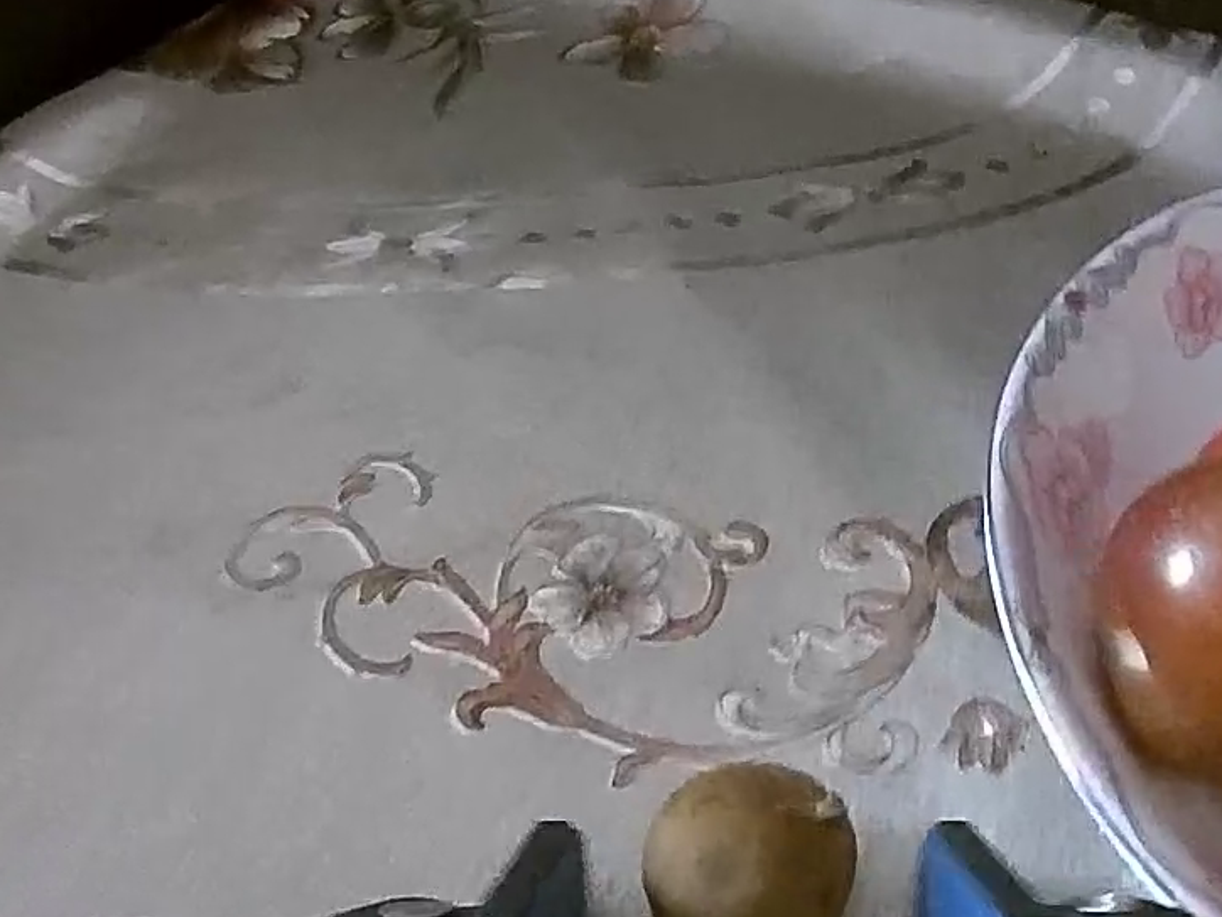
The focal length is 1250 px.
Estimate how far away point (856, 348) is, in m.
0.238
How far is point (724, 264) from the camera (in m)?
0.255
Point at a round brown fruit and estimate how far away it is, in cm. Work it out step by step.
Location: (745, 865)
Opposite edges: (652, 820), (841, 915)
Size in pixels = sqrt((841 - 652)^2 + (915 - 820)^2) = 212 px
True size: about 2.7 cm
Depth = focal length * true size / size in pixels = 1250 * 2.7 / 212 = 15.9 cm
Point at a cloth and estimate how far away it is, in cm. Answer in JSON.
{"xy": [144, 483], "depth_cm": 22.4}
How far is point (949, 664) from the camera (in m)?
0.192
